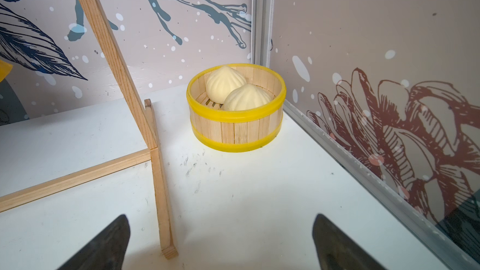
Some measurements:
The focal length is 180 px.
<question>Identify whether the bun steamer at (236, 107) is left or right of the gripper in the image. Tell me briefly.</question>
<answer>Right, as far as I can tell.</answer>
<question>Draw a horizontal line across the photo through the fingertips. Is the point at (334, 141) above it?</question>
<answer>Yes.</answer>
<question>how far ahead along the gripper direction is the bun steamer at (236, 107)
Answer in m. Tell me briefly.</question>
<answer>It's 0.180 meters.</answer>
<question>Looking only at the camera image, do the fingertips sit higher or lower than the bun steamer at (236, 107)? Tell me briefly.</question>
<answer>The fingertips are lower in the camera image.</answer>
